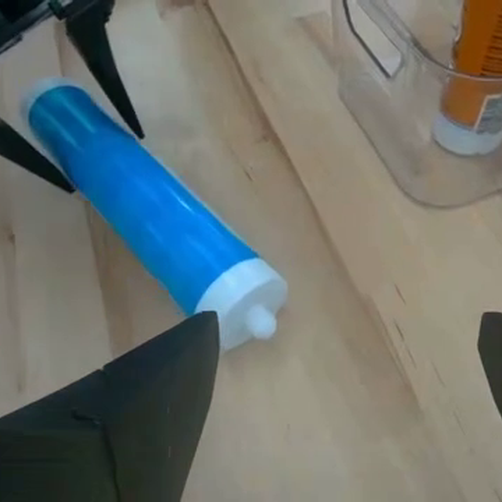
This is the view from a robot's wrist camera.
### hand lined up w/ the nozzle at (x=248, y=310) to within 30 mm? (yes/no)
no

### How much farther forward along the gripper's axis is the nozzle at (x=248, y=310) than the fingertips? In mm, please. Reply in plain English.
Along the tool axis, the nozzle at (x=248, y=310) sits beyond the tool tip by 100 mm.

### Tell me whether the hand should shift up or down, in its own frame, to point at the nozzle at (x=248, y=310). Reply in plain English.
In the tool frame, pointing straight at the nozzle at (x=248, y=310) requires the gripper to move down.

